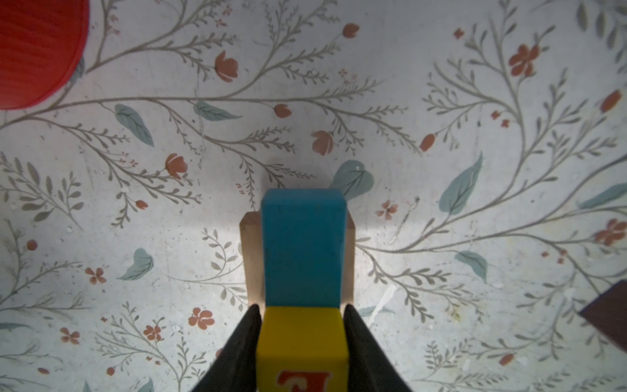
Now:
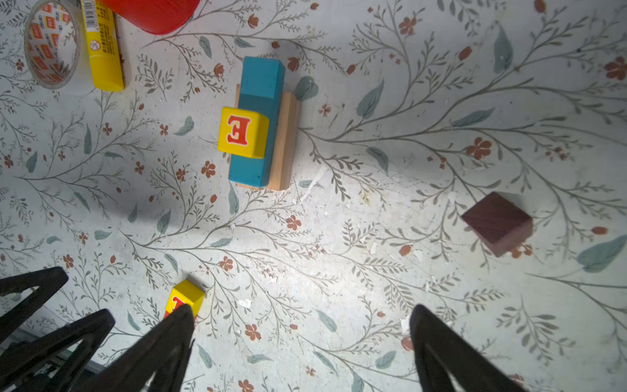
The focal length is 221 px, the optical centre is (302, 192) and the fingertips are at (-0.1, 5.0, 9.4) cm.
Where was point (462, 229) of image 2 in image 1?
[578, 325]
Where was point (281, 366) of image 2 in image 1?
out of view
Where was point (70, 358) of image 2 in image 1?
out of view
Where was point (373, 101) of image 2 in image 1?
[465, 188]
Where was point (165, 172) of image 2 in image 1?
[124, 334]
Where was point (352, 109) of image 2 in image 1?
[431, 203]
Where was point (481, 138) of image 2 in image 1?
[616, 220]
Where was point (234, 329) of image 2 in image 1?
out of view
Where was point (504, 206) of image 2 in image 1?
out of view
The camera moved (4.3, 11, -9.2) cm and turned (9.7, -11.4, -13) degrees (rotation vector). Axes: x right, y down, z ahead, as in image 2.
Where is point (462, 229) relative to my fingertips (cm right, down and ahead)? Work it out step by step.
In image 1: (578, 325)
Lens distortion: small
Without the rotation = (578, 325) rotated by (-9.7, 11.4, 13) degrees = (744, 561)
Parallax in y = 561 - 229 = 332 px
Pixels from centre = 561 - 192 = 369 px
Depth = (focal length × move down - pixels from centre × move ahead) / parallax = (221 × 11 - 369 × (-9.2)) / 332 = (2431 - (-3394.8)) / 332 = 5825.8 / 332 = 17.5 cm
Right of the camera ≈ 12.8 cm
Down from the camera ≈ 2.8 cm
Offset = (right, down, depth) - fingertips = (12.8, 2.8, 17.5) - (-0.1, 5.0, 9.4) = (12.9, -2.2, 8.1) cm
Would the fingertips close on that exact spot? no
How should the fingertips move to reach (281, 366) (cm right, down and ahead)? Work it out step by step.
In image 1: out of view, so can't triangulate
Depth ≈ 23.2 cm
Right of the camera ≈ -2.2 cm
Down from the camera ≈ 17.2 cm
Offset = (right, down, depth) - fingertips = (-2.2, 17.2, 23.2) - (-0.1, 5.0, 9.4) = (-2.1, 12.2, 13.8) cm
Would the fingertips close on that exact spot? no
